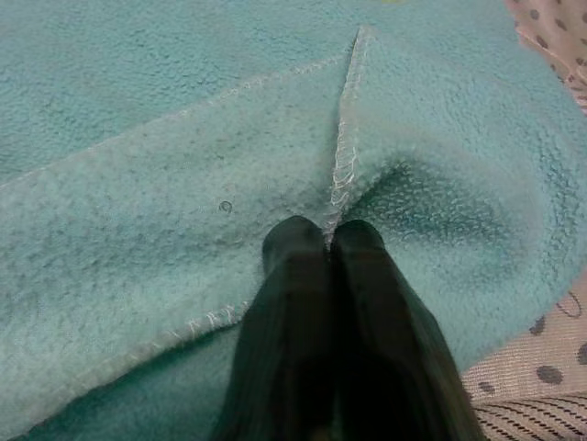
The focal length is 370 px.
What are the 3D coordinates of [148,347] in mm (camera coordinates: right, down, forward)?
(-34, 29, 85)

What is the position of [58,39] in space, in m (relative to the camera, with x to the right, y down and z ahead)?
(-0.077, -0.058, 0.121)

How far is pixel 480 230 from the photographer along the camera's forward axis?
0.105 meters

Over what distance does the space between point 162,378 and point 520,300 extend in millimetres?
101

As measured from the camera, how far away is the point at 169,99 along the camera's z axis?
0.114 metres

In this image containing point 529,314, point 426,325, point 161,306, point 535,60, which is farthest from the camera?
point 535,60

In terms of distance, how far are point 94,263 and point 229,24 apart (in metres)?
0.097

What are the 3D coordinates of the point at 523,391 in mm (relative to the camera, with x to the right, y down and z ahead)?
(64, 49, 105)

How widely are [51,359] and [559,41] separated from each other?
0.807 ft

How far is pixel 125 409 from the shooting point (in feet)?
0.272

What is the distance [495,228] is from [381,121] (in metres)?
0.044

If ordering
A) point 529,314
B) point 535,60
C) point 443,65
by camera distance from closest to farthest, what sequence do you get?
point 529,314, point 443,65, point 535,60

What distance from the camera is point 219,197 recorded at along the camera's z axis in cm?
9.7

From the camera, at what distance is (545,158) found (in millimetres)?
119

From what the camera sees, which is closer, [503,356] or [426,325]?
[426,325]

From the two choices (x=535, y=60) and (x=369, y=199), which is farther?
(x=535, y=60)

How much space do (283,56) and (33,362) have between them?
0.371ft

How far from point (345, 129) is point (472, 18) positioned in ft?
0.361

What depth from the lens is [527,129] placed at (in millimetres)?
125

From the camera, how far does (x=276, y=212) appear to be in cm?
10.0

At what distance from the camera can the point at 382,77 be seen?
0.407 feet

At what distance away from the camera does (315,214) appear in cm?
10.0

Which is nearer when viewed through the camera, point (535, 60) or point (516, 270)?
point (516, 270)
